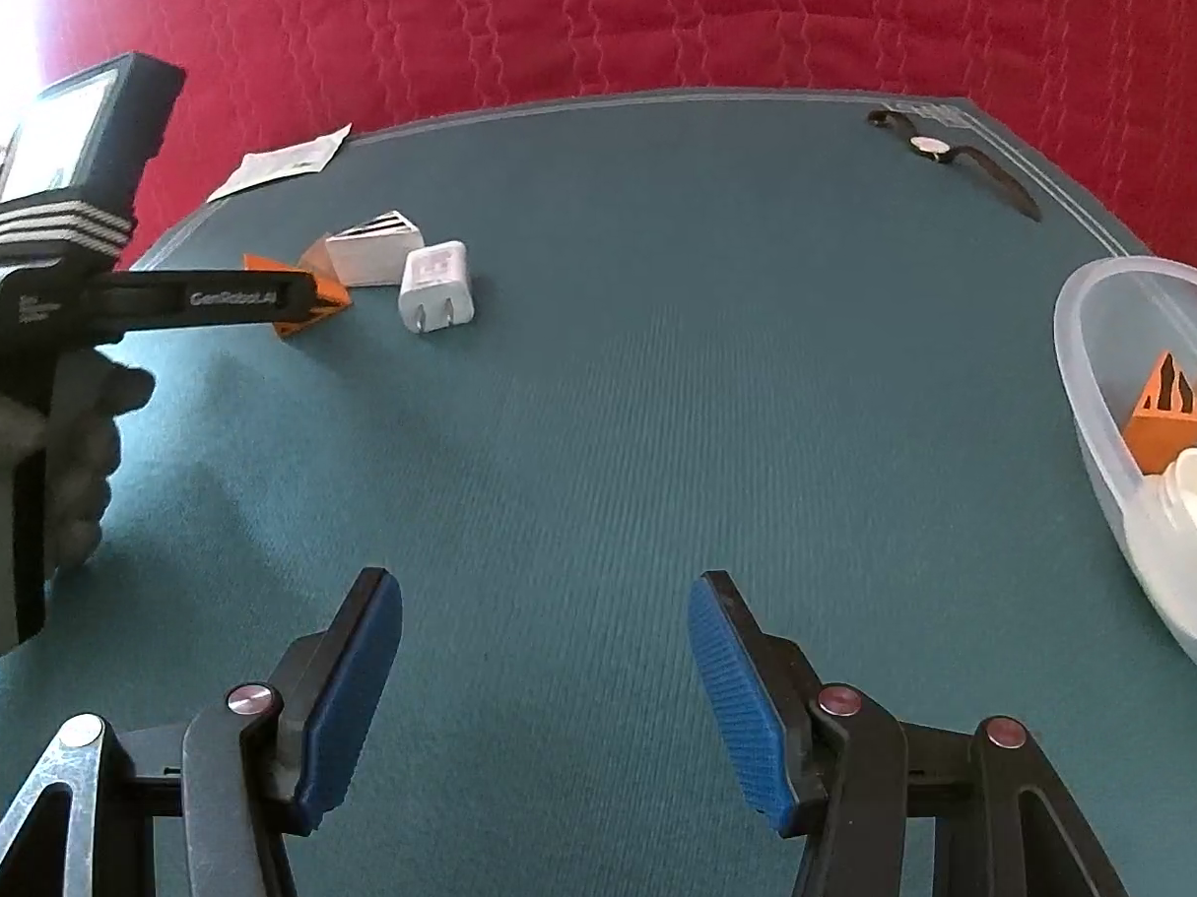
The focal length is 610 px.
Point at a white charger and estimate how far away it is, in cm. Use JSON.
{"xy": [437, 297], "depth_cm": 25.1}
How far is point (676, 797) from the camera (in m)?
0.11
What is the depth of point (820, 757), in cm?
6.6
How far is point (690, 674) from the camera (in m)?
0.13
